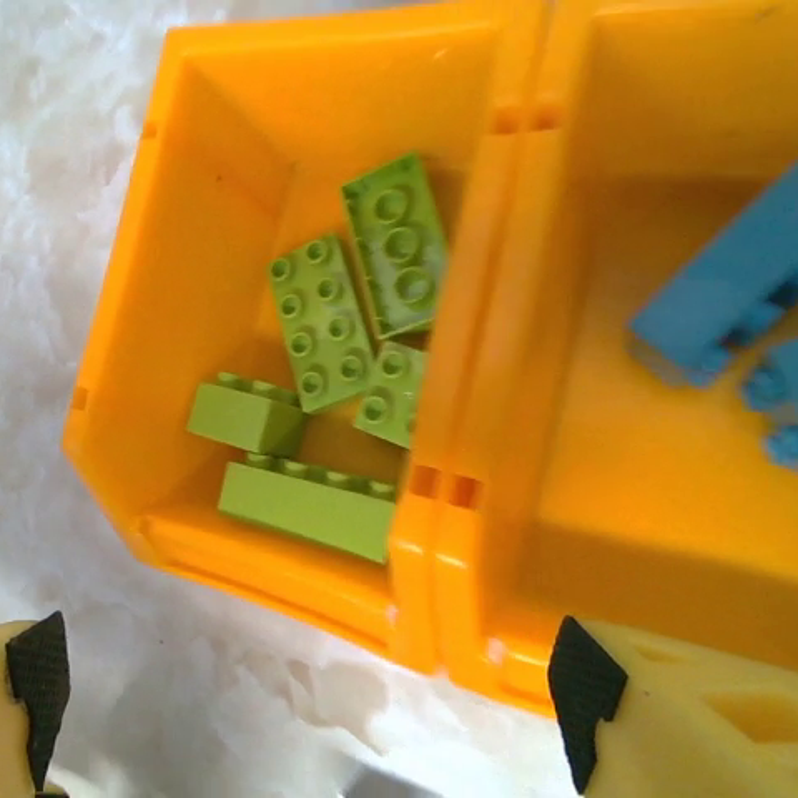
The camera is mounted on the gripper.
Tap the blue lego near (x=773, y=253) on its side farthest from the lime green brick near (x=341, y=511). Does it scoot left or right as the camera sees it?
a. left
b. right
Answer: a
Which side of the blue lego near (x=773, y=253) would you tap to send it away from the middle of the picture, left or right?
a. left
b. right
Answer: a
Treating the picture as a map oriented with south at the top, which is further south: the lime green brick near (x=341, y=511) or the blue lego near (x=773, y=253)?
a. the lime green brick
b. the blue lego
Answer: b
